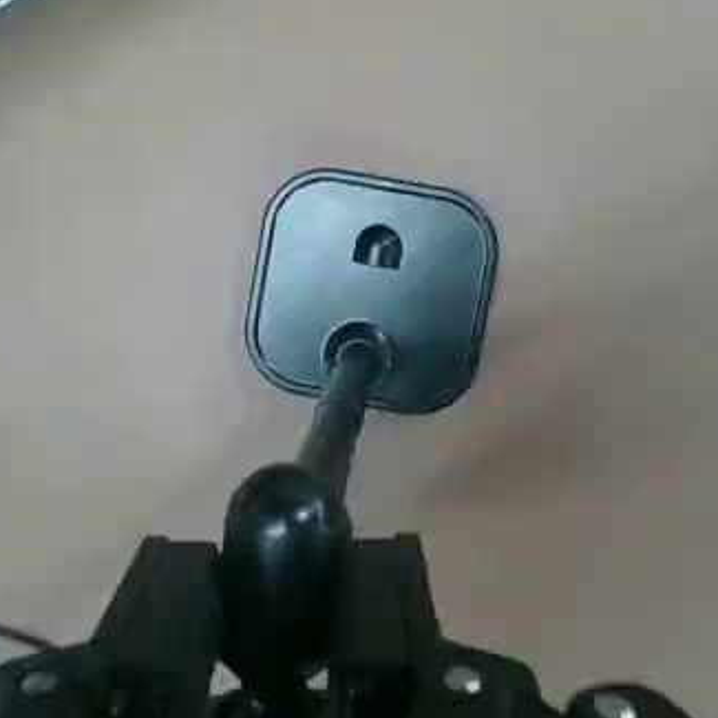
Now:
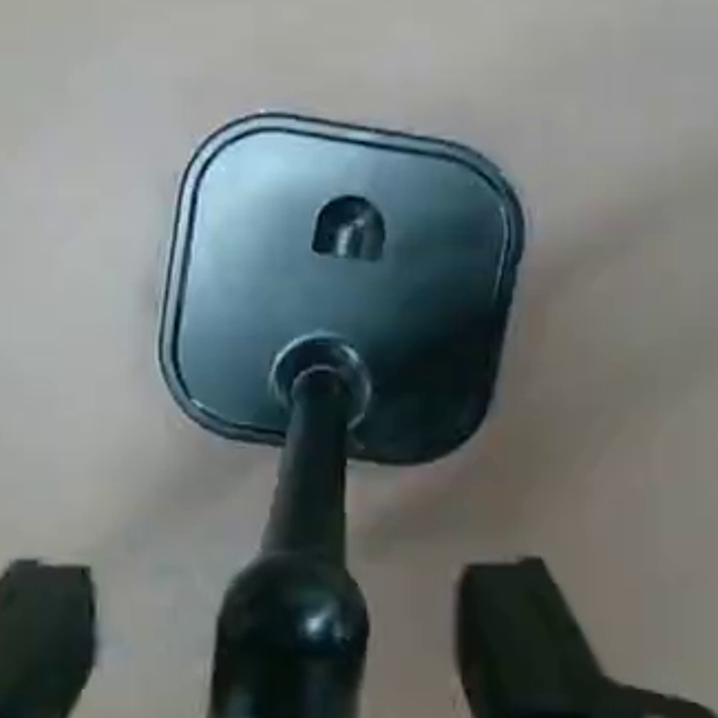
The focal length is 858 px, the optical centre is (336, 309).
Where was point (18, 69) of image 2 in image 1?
[154, 137]
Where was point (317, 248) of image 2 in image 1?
[355, 260]
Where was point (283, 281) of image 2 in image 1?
[332, 282]
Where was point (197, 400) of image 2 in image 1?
[271, 365]
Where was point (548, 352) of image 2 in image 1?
[519, 337]
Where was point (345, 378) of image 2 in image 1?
[375, 349]
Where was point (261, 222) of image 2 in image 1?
[318, 241]
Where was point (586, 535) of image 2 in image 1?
[548, 471]
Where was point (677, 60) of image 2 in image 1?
[608, 133]
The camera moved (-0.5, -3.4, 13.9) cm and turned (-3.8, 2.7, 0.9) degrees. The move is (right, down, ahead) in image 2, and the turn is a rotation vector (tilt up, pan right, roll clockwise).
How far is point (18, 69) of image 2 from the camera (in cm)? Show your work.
Same point in image 1: (154, 137)
Lens distortion: small
Corrected for the turn = (154, 137) rotated by (3.8, -2.7, -0.9) degrees = (105, 78)
Shift in x = 105 − 18 = 87 px
Pixels from centre = 105 − 336 = -231 px
Depth = (focal length × move right − pixels from centre × move ahead) ÷ shift = (858 × (-0.5) − (-231) × 13.9) ÷ 87 = (-429 − (-3210.9)) ÷ 87 = 2781.9 ÷ 87 = 32.0 cm
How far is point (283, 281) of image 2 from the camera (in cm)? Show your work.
Same point in image 1: (332, 282)
Lens distortion: small
Corrected for the turn = (332, 282) rotated by (3.8, -2.7, -0.9) degrees = (291, 225)
Shift in y = 225 − 281 = -56 px
Pixels from centre = 225 − 309 = -84 px
Depth = (focal length × move down − pixels from centre × move ahead) ÷ shift = (858 × (-3.4) − (-84) × 13.9) ÷ (-56) = (-2917.2 − (-1167.6)) ÷ (-56) = -1749.6 ÷ (-56) = 31.2 cm
